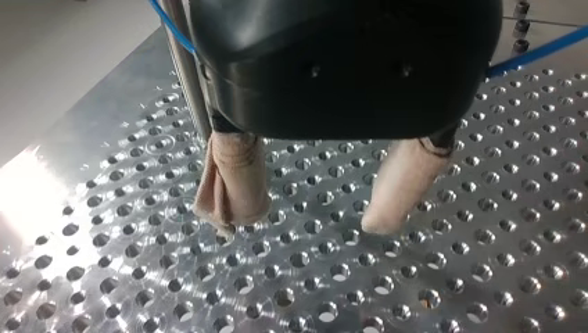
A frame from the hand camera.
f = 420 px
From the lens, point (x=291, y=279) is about 19.5 centimeters away.
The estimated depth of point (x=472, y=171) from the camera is 23.1 centimeters.
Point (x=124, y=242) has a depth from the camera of 21.5 centimeters.
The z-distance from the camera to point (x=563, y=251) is 19.5 centimeters.
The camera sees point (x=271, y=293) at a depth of 19.1 centimeters.
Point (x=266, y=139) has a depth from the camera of 25.8 centimeters.
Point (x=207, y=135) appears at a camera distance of 24.8 centimeters.
